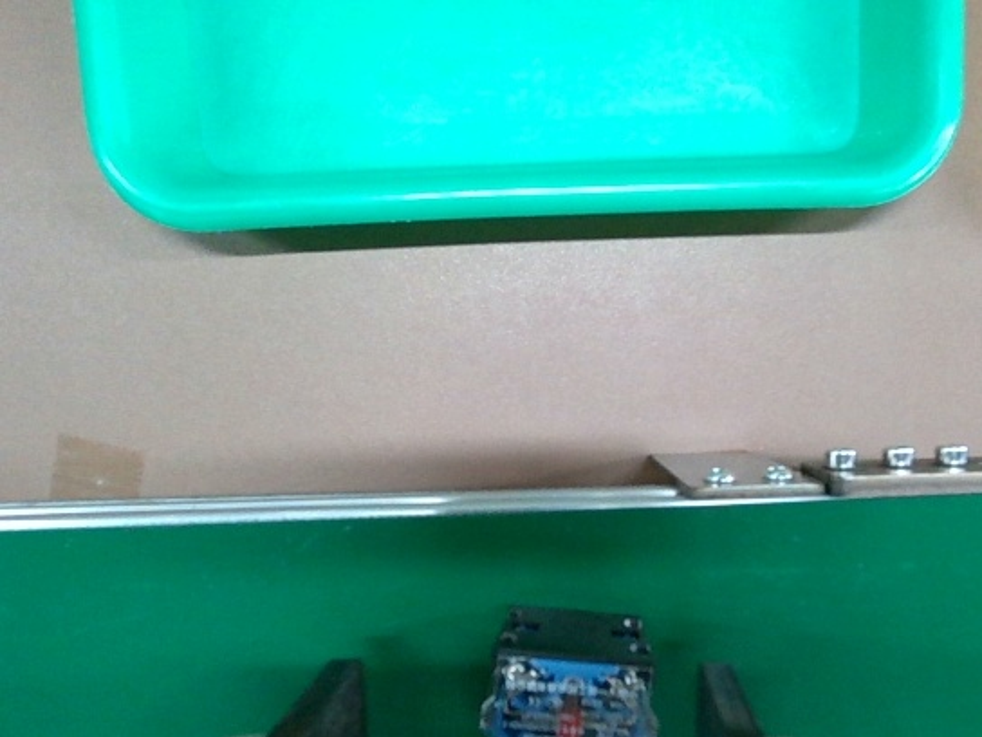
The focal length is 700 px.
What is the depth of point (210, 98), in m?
0.22
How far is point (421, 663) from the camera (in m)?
0.17
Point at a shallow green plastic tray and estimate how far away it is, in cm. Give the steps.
Pixel: (255, 112)
Endpoints: (87, 114), (959, 114)
Apparent size = 959 - 87 = 872 px
Physical size: about 25.1 cm
Distance from the camera = focal length * physical size / apparent size = 700 * 25.1 / 872 = 20.1 cm
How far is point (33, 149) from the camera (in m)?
0.22
